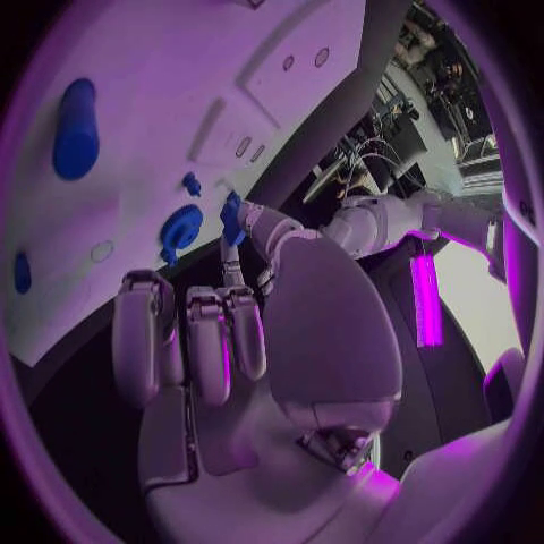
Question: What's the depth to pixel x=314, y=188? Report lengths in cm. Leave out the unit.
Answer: 144.2

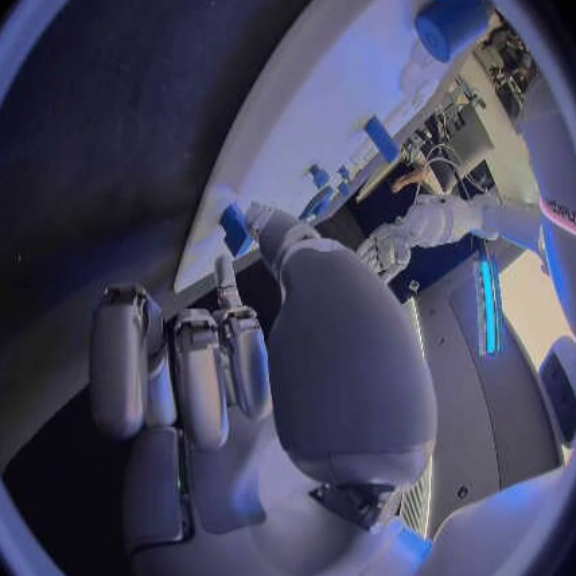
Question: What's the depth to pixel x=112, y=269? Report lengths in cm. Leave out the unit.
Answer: 6.9

